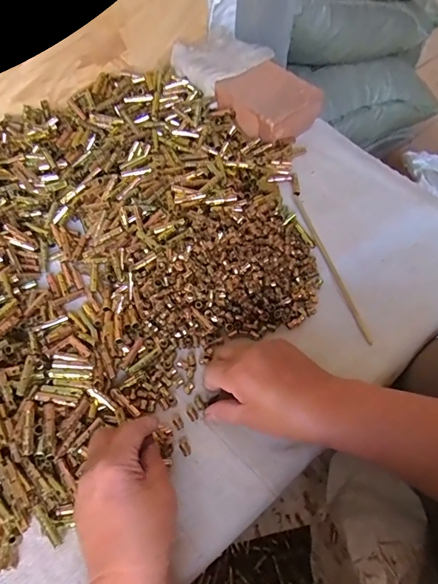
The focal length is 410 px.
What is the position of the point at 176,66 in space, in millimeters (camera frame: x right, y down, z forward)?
(-65, -343, 626)

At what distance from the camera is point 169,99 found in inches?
23.87

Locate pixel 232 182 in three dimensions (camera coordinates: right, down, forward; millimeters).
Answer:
(18, -143, 534)

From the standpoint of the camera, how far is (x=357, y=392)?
1.099 feet

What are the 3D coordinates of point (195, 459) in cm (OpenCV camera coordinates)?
(-2.2, 15.8, 38.8)

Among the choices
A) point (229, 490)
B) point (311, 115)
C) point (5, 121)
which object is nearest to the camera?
point (229, 490)

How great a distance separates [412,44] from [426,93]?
0.405 feet

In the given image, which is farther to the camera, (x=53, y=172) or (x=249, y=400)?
(x=53, y=172)

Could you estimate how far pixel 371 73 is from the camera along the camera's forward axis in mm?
969

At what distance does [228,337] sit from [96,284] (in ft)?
0.563

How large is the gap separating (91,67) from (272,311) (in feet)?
1.404

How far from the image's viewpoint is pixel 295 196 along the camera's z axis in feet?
1.783

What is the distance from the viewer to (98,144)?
0.576 m

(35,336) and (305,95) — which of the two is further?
(305,95)

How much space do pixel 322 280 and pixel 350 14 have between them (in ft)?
2.207

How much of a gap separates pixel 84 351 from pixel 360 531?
0.328 meters

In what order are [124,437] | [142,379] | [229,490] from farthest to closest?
[142,379], [229,490], [124,437]

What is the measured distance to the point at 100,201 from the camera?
542 millimetres

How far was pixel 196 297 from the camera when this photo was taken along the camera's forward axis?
46.0 cm

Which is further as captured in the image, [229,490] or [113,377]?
[113,377]

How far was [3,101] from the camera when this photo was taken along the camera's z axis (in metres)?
0.525

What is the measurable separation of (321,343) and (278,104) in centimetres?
34.4

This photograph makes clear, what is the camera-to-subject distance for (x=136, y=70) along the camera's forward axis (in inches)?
24.24
